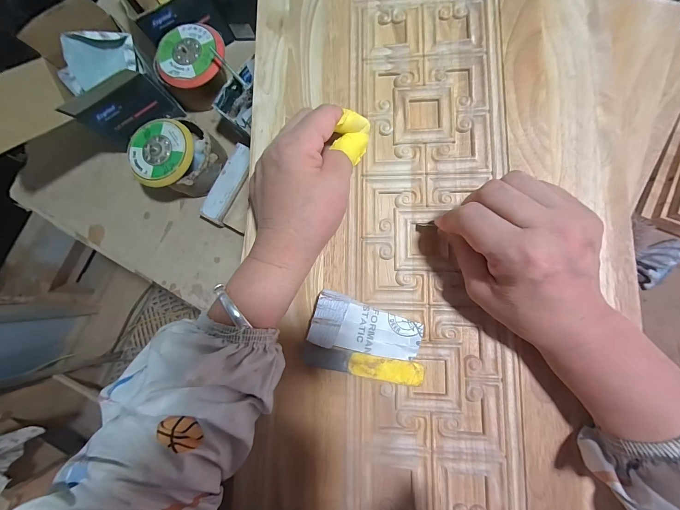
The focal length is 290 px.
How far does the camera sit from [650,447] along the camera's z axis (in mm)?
180

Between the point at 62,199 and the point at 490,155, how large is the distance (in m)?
0.750

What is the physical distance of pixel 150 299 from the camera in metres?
1.298

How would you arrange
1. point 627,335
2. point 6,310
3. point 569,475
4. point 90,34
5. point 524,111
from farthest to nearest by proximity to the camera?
point 6,310 > point 90,34 > point 524,111 > point 569,475 > point 627,335

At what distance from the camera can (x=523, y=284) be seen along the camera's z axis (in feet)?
0.587

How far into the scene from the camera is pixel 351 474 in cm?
24.1

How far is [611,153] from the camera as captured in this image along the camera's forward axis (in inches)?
9.75

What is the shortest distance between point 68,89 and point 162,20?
19.2 cm

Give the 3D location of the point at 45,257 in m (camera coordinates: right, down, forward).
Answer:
(-1.052, 0.009, 1.047)

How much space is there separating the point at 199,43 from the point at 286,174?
1.472 feet

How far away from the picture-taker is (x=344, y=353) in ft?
0.822

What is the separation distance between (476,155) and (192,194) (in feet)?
1.535

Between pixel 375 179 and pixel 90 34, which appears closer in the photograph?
pixel 375 179

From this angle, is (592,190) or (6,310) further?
(6,310)

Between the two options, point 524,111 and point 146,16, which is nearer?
point 524,111

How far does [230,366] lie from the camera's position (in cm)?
19.1

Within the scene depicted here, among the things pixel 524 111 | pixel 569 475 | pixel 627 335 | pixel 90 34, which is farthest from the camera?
pixel 90 34

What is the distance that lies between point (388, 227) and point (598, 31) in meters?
0.253

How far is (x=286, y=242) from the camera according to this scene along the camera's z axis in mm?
206

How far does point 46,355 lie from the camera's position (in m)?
1.214

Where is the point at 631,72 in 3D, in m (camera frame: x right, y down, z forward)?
(0.280, -0.176, 0.282)

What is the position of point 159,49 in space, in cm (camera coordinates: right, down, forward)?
(-30.1, -34.3, 49.0)

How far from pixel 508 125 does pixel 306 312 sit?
24.3 cm
